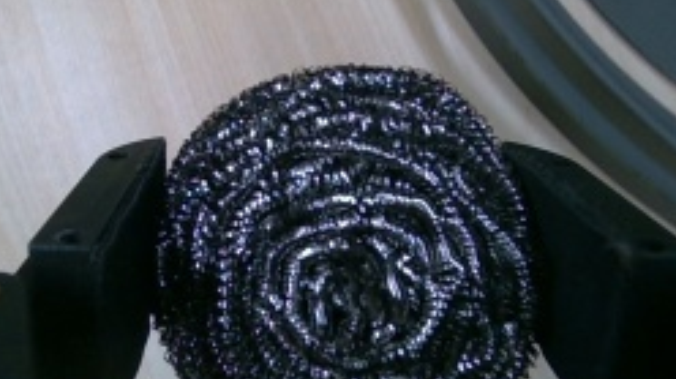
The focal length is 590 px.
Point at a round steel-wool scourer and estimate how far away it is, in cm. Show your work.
Location: (347, 309)
Edges: (159, 263), (530, 263)
Span in the image = 530 − 159 = 371 px
Real span ≈ 4.7 cm
Depth = focal length × real span ÷ span in the image = 590 × 4.7 ÷ 371 = 7.5 cm
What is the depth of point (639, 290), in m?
0.06
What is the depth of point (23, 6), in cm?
19.9
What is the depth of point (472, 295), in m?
0.07
